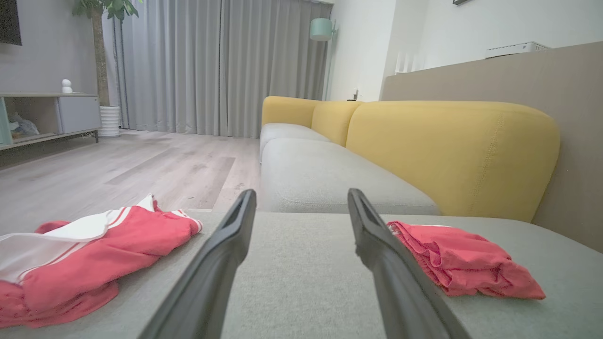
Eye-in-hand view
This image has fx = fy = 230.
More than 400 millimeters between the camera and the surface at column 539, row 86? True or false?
true
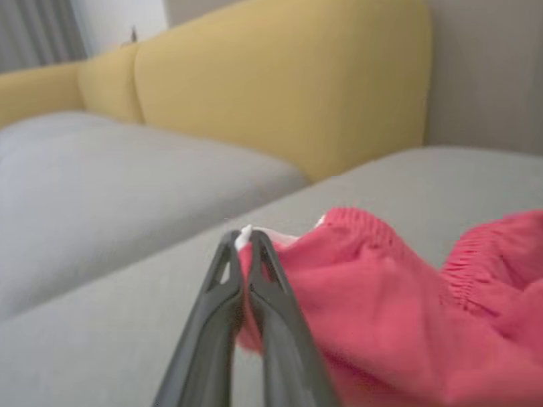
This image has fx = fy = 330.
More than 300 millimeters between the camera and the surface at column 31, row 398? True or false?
false
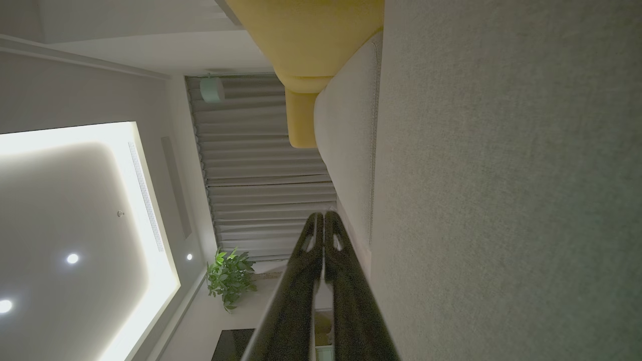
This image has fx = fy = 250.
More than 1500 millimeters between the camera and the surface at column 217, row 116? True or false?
true
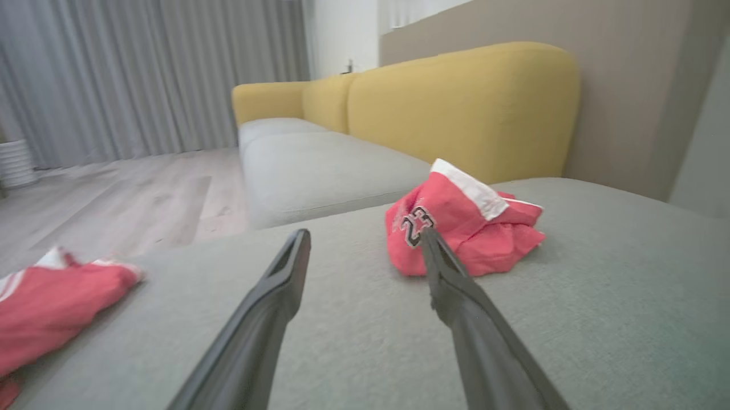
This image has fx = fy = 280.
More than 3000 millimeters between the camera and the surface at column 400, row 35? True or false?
false
